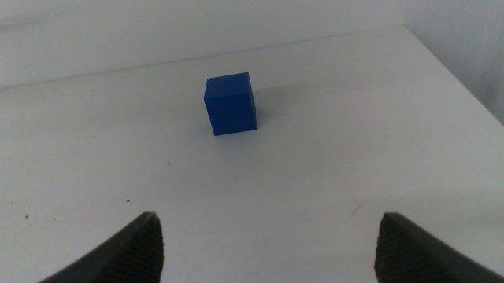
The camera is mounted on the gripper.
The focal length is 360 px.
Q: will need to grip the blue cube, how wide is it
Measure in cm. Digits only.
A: 5.4
